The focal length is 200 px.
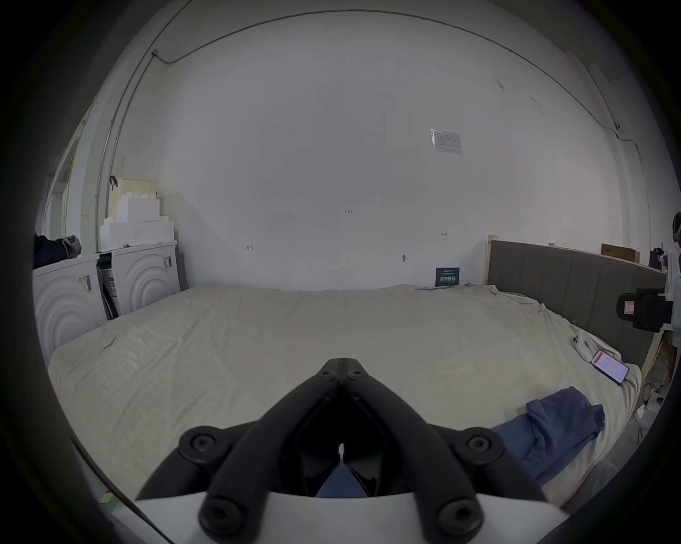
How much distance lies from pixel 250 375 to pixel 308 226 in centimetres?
93.5

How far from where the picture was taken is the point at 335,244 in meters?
1.20

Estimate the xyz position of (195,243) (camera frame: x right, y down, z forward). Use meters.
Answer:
(-1.085, -0.220, 1.232)

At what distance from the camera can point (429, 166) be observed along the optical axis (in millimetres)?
1073

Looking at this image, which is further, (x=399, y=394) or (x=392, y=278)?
(x=392, y=278)

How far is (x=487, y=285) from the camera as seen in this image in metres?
1.03

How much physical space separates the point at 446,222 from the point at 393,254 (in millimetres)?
411

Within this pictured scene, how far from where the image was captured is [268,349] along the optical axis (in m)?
0.53

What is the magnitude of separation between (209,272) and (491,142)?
2.29 m

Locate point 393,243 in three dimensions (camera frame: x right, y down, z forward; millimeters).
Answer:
(315, -176, 1179)

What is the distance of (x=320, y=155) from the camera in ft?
3.58

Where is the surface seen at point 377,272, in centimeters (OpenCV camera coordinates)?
(22.2, 0.2, 121.5)

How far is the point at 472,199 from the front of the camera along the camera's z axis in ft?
3.60

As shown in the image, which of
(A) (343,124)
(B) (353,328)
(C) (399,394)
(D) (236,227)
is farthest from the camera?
(D) (236,227)

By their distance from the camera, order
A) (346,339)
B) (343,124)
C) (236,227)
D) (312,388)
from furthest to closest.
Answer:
(236,227) → (343,124) → (346,339) → (312,388)

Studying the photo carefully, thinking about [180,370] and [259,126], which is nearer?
[180,370]

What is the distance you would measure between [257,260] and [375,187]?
0.87m

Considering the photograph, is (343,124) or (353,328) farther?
(343,124)

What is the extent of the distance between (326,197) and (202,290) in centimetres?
97.1

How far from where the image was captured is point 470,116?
96.3 cm

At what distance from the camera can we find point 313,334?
2.050 ft

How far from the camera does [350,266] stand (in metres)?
1.22

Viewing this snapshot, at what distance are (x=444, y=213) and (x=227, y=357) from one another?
131.8 centimetres
